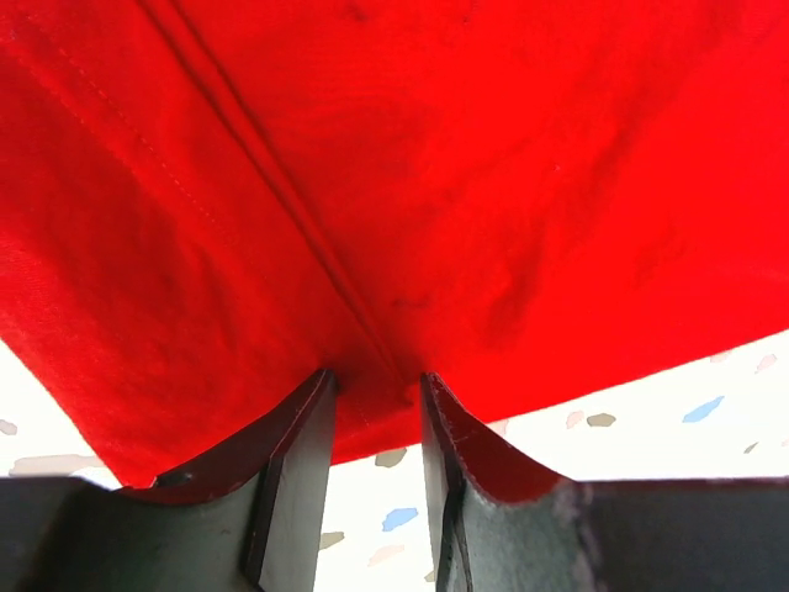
The gap between the jaw tips and the red cloth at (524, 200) is about 6.8 cm.
